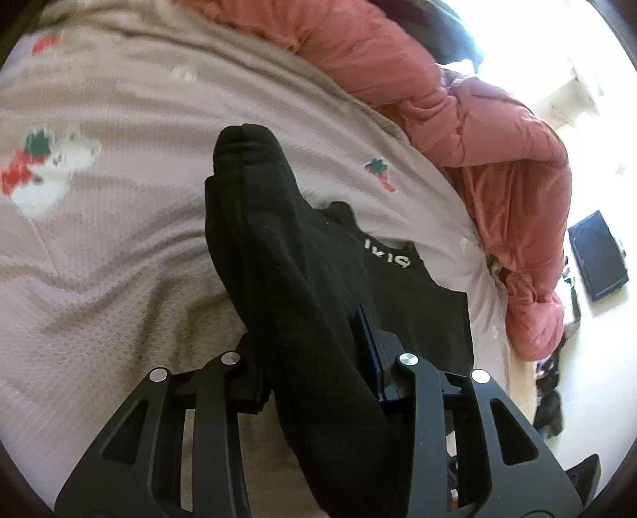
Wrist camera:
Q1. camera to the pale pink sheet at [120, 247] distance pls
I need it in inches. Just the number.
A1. 4.6

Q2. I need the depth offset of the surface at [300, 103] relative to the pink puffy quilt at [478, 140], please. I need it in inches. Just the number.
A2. -3.4

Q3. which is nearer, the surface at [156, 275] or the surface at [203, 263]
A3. surface at [156, 275]

